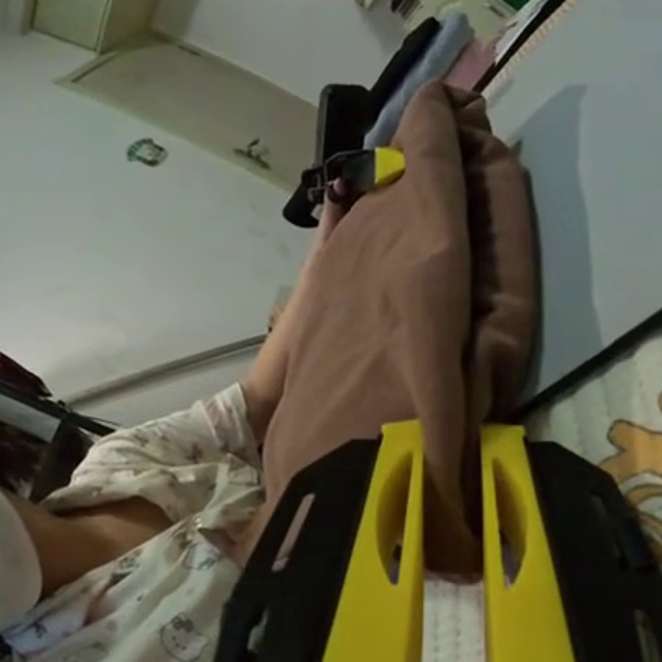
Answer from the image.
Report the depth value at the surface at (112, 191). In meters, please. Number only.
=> 2.88
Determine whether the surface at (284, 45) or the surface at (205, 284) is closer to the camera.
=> surface at (205, 284)
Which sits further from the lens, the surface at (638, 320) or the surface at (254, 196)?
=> surface at (254, 196)
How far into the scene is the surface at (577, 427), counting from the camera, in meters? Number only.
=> 0.19
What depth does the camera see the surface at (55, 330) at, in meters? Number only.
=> 2.29
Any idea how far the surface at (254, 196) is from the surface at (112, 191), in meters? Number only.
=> 0.99
